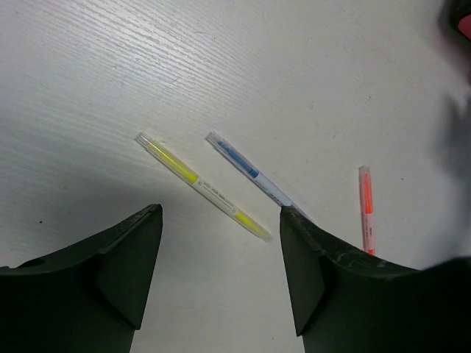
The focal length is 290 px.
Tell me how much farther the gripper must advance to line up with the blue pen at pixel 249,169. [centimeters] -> Around 8.1 centimeters
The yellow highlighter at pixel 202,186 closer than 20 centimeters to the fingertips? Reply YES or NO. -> YES
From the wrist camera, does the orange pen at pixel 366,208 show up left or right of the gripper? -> Right
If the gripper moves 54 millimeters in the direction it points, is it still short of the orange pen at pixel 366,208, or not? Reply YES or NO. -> YES
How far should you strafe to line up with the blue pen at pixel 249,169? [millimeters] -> Right by 21 millimeters
